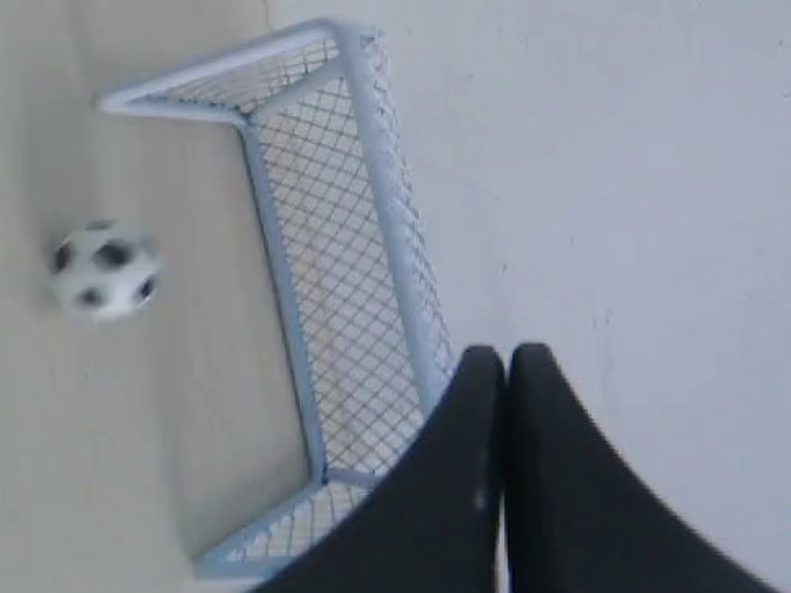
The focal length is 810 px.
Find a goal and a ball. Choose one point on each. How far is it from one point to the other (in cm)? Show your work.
Goal: pixel (300, 90), depth ≈ 37.1 cm
Ball: pixel (103, 266), depth ≈ 31.2 cm
Offset across the image ≈ 9.5 cm
Depth offset = 37.1 - 31.2 = 5.9 cm
Straight-line distance = sqrt(offset across the image^2 + depth offset^2) = sqrt(9.5^2 + 5.9^2) = 11.2 cm
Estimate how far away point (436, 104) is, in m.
0.412
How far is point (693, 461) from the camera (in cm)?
36.2
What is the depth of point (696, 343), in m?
0.360
